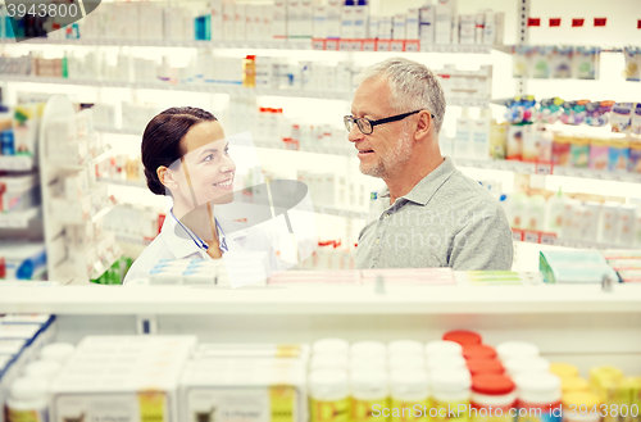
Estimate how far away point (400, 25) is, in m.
4.23
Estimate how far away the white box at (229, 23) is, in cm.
478.9
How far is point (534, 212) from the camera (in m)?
4.15
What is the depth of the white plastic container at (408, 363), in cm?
115.4
